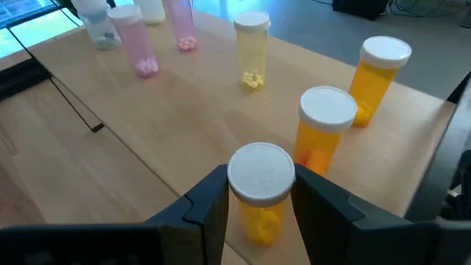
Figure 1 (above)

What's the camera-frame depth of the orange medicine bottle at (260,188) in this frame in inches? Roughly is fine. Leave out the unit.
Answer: 3
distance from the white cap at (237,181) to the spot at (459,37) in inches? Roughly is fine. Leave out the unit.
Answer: 111
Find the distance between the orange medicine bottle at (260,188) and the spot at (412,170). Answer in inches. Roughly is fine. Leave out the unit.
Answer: 5
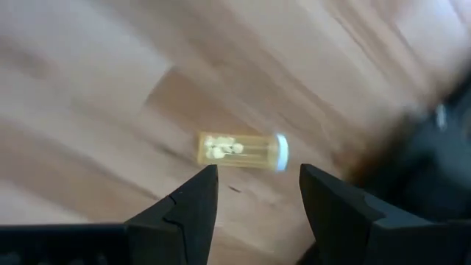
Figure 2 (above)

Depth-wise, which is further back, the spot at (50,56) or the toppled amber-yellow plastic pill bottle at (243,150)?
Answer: toppled amber-yellow plastic pill bottle at (243,150)
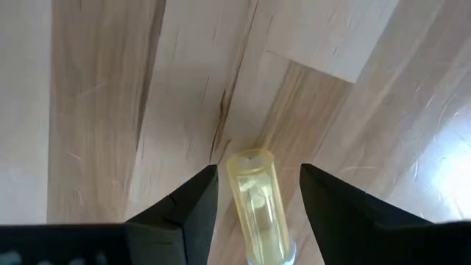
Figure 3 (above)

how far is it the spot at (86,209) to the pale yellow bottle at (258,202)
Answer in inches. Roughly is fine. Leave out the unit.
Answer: 4
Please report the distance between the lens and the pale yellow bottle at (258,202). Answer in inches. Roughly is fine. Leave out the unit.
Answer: 5
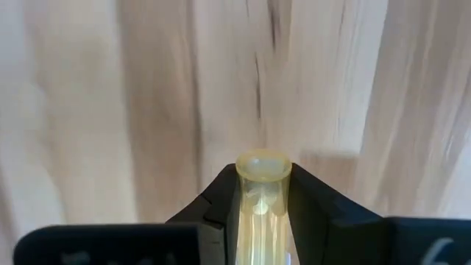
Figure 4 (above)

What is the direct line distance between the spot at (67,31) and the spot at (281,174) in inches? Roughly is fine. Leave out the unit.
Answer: 5
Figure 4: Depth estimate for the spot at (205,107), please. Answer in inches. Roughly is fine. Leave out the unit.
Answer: 5
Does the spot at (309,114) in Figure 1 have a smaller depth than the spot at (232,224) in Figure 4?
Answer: No
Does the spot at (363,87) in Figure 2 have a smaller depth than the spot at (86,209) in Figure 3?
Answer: No
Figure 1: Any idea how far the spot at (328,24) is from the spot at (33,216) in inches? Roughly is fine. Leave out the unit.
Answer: 100
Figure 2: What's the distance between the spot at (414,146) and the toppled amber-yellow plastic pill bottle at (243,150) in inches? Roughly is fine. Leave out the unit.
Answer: 6
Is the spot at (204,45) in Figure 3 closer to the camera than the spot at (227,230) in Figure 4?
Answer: No
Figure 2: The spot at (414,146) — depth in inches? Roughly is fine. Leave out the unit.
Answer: 8
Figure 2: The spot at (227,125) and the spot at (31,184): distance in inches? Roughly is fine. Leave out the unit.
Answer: 6
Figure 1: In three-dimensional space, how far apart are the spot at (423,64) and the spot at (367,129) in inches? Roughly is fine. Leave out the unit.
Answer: 85
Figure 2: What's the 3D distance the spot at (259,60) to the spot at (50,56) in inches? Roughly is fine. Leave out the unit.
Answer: 5
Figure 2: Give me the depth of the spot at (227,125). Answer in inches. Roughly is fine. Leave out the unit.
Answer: 7
